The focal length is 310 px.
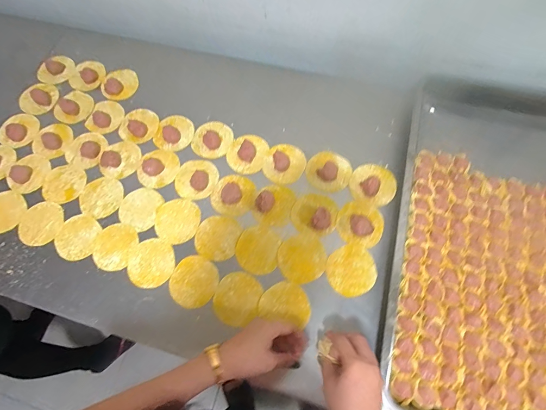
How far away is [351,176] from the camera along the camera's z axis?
582mm

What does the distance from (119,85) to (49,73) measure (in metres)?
0.171

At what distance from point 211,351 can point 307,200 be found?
0.968 ft

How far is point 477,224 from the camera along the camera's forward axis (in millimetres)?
511

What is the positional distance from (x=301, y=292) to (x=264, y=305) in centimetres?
6.5

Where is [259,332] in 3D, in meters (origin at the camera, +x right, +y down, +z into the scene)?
(-0.019, 0.174, 0.424)

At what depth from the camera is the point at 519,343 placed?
1.457 ft

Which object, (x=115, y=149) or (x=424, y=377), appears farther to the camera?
(x=115, y=149)

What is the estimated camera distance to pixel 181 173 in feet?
1.980

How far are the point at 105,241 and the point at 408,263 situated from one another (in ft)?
1.708

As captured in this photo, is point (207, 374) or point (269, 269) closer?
point (207, 374)

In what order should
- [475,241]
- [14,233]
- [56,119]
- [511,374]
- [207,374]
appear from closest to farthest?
[207,374], [511,374], [475,241], [14,233], [56,119]

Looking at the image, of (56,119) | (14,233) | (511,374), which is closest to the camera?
(511,374)

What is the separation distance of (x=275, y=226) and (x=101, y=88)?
0.496 m

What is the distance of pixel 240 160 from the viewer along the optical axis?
604 mm

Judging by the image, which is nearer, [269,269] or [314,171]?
[269,269]

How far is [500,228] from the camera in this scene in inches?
19.95

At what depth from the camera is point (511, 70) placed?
23.81 inches

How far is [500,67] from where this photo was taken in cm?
61.1

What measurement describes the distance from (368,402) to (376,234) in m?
0.269

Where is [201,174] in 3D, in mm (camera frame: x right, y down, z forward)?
(-135, -57, 590)

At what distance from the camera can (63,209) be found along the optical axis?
58.9 cm

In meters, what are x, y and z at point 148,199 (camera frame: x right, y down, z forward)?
(-0.237, -0.010, 0.589)
